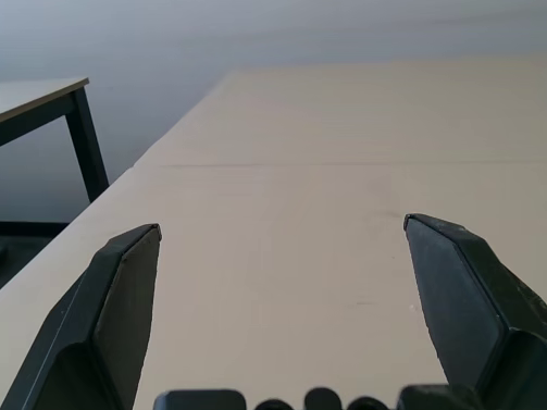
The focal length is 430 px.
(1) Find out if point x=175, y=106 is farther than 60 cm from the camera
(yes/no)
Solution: yes
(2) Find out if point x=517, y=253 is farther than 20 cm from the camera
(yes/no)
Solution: yes
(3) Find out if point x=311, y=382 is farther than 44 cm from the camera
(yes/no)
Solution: no
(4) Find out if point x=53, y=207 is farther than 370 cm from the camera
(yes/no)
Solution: no
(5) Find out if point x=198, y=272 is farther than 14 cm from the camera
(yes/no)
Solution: yes
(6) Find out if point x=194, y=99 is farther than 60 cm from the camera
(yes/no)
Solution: yes
